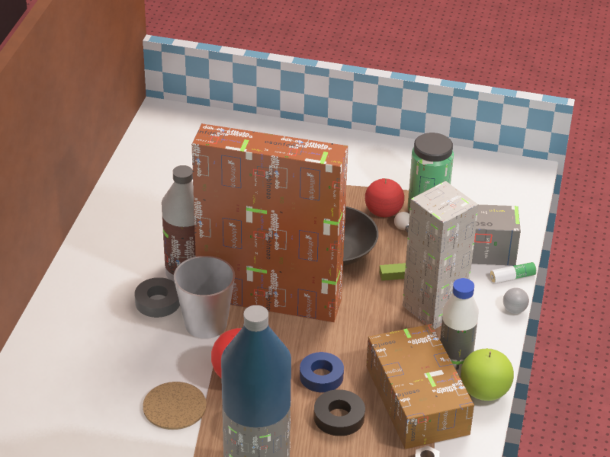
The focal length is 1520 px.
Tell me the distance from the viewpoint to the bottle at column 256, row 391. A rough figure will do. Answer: The bottle at column 256, row 391 lies at roughly 1.9 m from the camera.
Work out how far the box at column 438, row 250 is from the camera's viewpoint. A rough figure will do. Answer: The image puts the box at column 438, row 250 at a depth of 2.2 m.
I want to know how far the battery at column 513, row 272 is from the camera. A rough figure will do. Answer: The camera's distance to the battery at column 513, row 272 comes out to 2.4 m.
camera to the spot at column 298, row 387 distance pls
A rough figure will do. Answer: In this image, the depth of the spot at column 298, row 387 is roughly 2.2 m.
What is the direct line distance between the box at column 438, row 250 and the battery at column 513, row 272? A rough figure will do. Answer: The direct distance between the box at column 438, row 250 and the battery at column 513, row 272 works out to 0.2 m.
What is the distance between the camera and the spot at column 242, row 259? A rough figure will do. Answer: The spot at column 242, row 259 is at a depth of 2.3 m.
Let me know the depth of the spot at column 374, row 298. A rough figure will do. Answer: From the viewpoint of this photo, the spot at column 374, row 298 is 2.3 m away.
